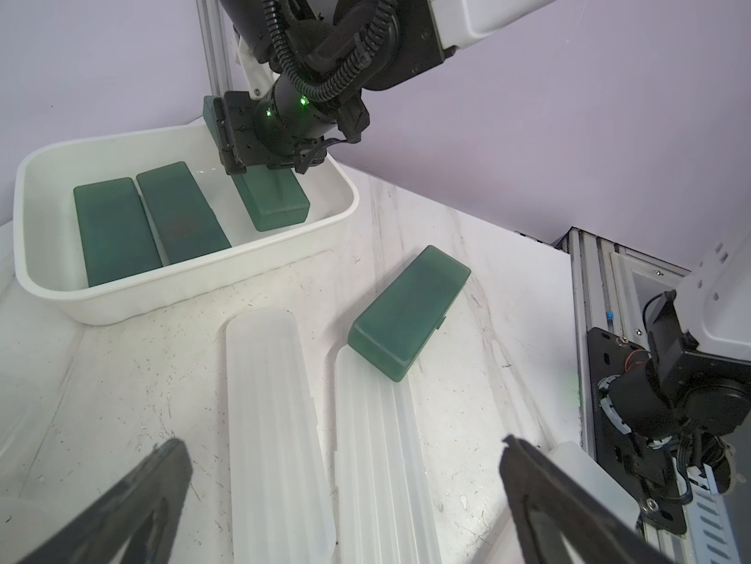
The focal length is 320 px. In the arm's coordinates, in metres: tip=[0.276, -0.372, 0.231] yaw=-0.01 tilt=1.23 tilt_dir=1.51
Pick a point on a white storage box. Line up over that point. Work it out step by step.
White storage box: at (151, 298)
Spot straight below the gripper: (319, 542)
Error right in the picture: about -0.187 m
Error up in the picture: about 0.183 m
Picture right, in the arm's axes = (cos(yaw), sin(yaw)) = (cos(-0.01), sin(-0.01)) = (1.000, -0.010)
Picture up, in the arm's axes = (-sin(yaw), cos(yaw)) = (0.010, 1.000)
Move = error right * picture right + error up * picture up = -0.187 * (1.000, -0.010) + 0.183 * (0.010, 1.000) = (-0.185, 0.185) m
New position = tip + move = (0.276, -0.372) + (-0.185, 0.185) = (0.091, -0.187) m
Length of the move = sqrt((-0.185)^2 + 0.185^2) = 0.262 m
Lined up before moving (within 0.02 m)? 0.262 >= 0.02, so no
